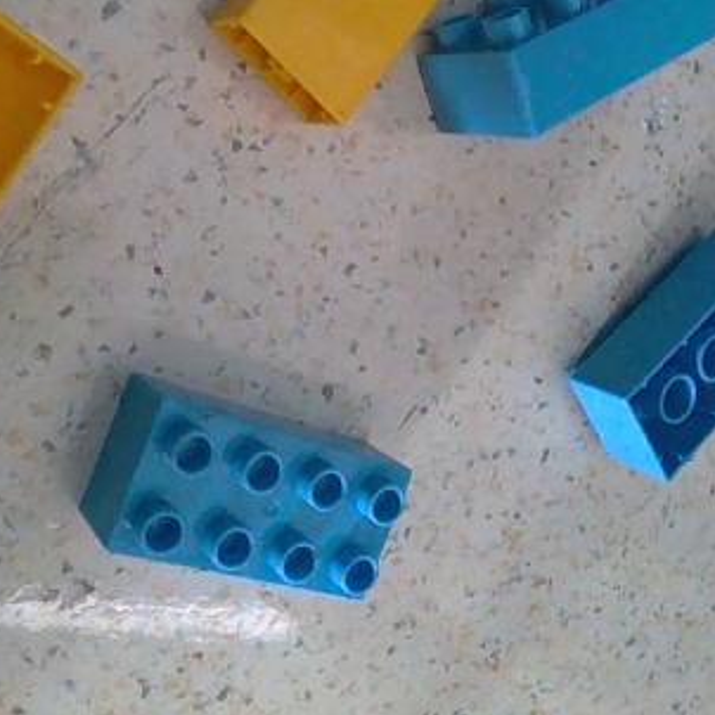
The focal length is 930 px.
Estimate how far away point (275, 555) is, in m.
0.188
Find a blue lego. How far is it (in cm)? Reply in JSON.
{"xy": [245, 488], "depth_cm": 18.6}
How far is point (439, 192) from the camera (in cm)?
21.8
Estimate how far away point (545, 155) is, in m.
0.230
